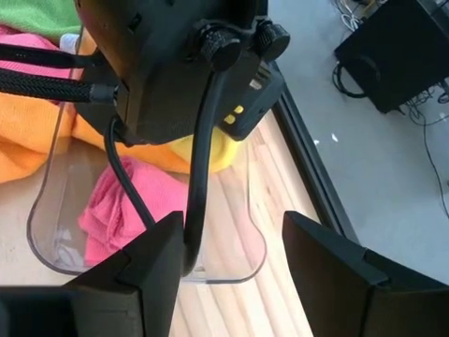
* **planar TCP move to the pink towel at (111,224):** left by 96 mm / down by 78 mm
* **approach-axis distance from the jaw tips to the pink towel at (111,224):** 130 mm
